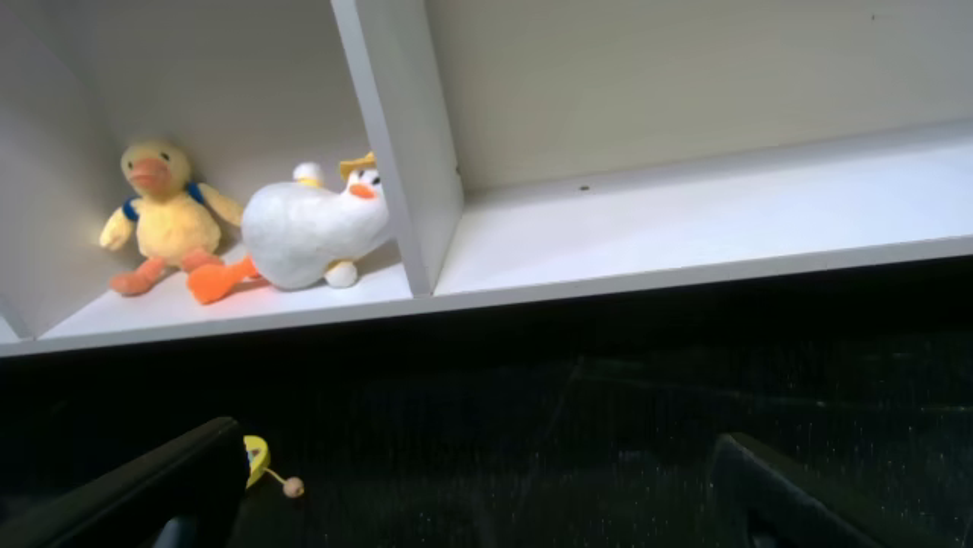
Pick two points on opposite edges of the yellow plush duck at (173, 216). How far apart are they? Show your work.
Actual size ≈ 11.5 cm
Opposite edges: (155, 284), (188, 162)
Apparent size = sqrt((188 - 155)^2 + (284 - 162)^2) = 126 px
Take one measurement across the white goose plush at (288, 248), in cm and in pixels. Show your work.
Actual size ≈ 7.5 cm
Opposite edges: (277, 182), (295, 287)
Apparent size = sqrt((295 - 277)^2 + (287 - 182)^2) = 107 px
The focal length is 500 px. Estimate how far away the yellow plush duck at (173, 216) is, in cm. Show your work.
Depth = focal length * actual size / apparent size = 500 * 11.5 / 126 = 45.6 cm
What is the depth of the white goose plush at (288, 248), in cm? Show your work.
Depth = focal length * actual size / apparent size = 500 * 7.5 / 107 = 35.0 cm
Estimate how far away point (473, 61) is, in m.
0.438
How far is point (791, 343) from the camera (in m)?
0.347
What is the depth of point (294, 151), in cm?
46.9
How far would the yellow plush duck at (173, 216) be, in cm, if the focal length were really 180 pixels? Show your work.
Depth = focal length * actual size / apparent size = 180 * 11.5 / 126 = 16.4 cm
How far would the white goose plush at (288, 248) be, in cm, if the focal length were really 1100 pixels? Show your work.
Depth = focal length * actual size / apparent size = 1100 * 7.5 / 107 = 77.1 cm
